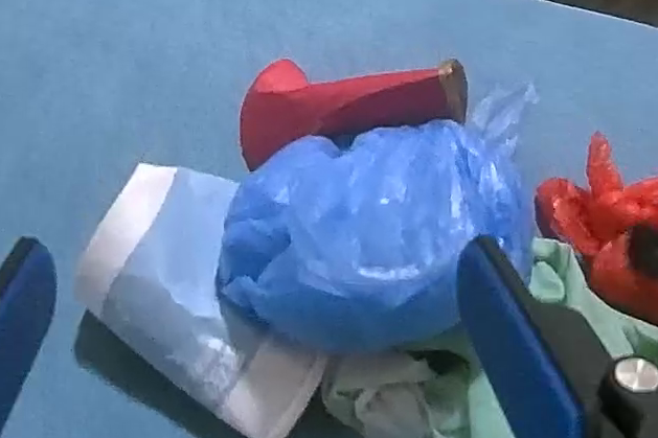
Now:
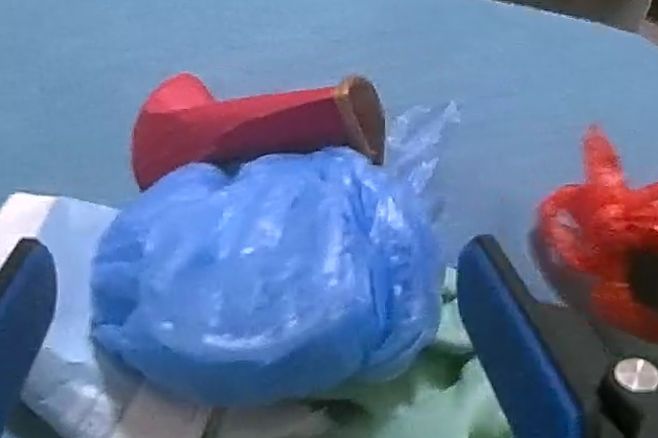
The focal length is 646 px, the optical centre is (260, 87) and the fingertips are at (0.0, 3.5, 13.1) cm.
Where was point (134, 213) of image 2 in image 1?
[266, 174]
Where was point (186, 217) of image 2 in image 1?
[319, 177]
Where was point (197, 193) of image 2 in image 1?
[320, 159]
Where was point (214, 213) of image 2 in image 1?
[343, 174]
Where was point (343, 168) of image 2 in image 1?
[449, 138]
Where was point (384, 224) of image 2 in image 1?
[488, 185]
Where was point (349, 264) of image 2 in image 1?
[468, 213]
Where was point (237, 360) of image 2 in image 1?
[375, 297]
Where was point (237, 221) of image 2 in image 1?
[365, 179]
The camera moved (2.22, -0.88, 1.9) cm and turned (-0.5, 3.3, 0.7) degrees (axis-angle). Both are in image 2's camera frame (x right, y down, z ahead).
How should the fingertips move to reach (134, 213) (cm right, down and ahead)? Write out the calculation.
Match in image 1: (266, 174)
Lens distortion: small
Without the rotation = (266, 174) rotated by (0.5, -3.3, -0.7) degrees = (230, 169)
Disparity in x = 230 − 134 = 96 px
Pixels from centre = 230 − 260 = -30 px
Depth = (focal length × move right − pixels from centre × move ahead) / disparity = (646 × 2.22 − (-30) × 1.9) / 96 = (1434.12 − (-57)) / 96 = 1491.12 / 96 = 15.5 cm
Right of the camera = (x − centre x) × depth / focal length = (134 − 260) × 15.5 / 646 = -3.0 cm
Down from the camera = (y − centre y) × depth / focal length = (213 − 87) × 15.5 / 646 = 3.0 cm
From the fingertips = (right, down, depth) − fingertips = (-3.0, 3.0, 15.5) − (0.0, 3.5, 13.1) = (-3.0, -0.5, 2.4) cm
Is that point where the fingertips would close? no
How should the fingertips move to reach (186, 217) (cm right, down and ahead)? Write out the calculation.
Match in image 1: (319, 177)
Lens distortion: small
Without the rotation = (319, 177) rotated by (0.5, -3.3, -0.7) degrees = (283, 170)
Disparity in x = 283 − 186 = 97 px
Pixels from centre = 283 − 260 = 23 px
Depth = (focal length × move right − pixels from centre × move ahead) / disparity = (646 × 2.22 − 23 × 1.9) / 97 = (1434.12 − 43.7) / 97 = 1390.42 / 97 = 14.3 cm
Right of the camera = (x − centre x) × depth / focal length = (186 − 260) × 14.3 / 646 = -1.6 cm
Down from the camera = (y − centre y) × depth / focal length = (217 − 87) × 14.3 / 646 = 2.9 cm
From the fingertips = (right, down, depth) − fingertips = (-1.6, 2.9, 14.3) − (0.0, 3.5, 13.1) = (-1.6, -0.6, 1.2) cm
Is that point where the fingertips would close? maybe
